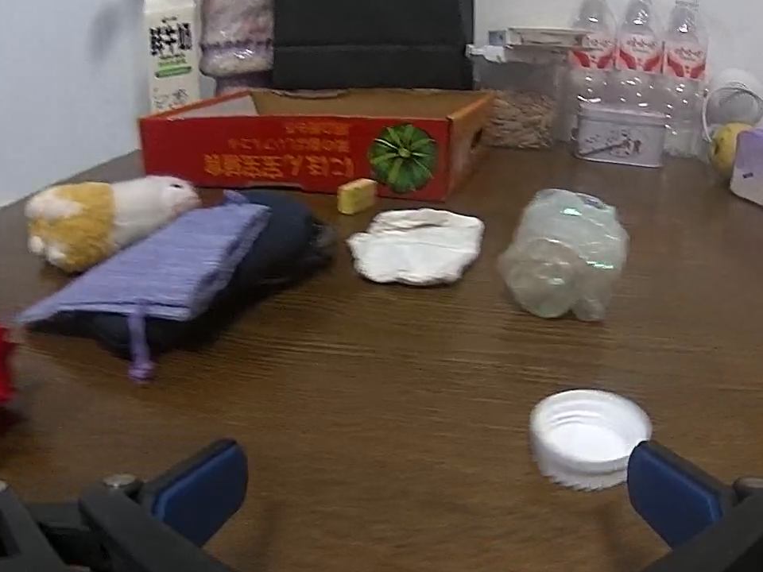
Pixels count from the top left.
Between the white bottle cap at (590, 435) and the red cardboard tray at (311, 154), the nearer to the camera turns out to be the white bottle cap.
Going straight from the white bottle cap at (590, 435) to the small yellow block at (357, 195) covers 12 in.
